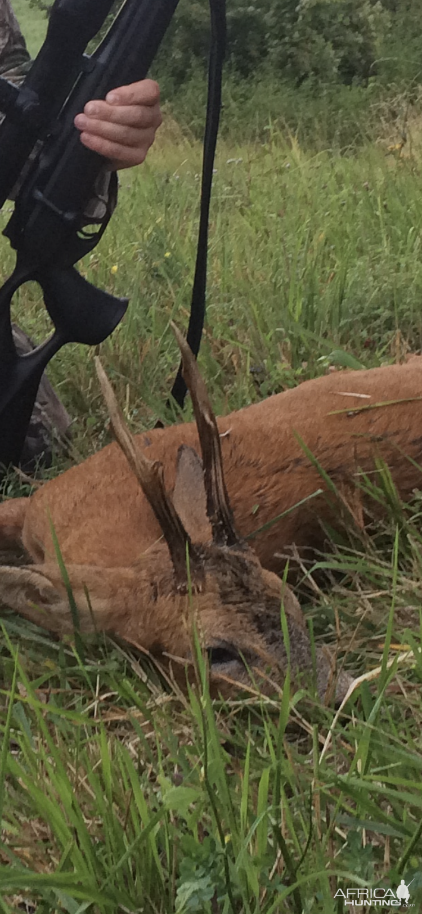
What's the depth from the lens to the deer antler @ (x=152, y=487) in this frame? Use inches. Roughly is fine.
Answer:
38
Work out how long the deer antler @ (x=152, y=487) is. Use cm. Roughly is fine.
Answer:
20
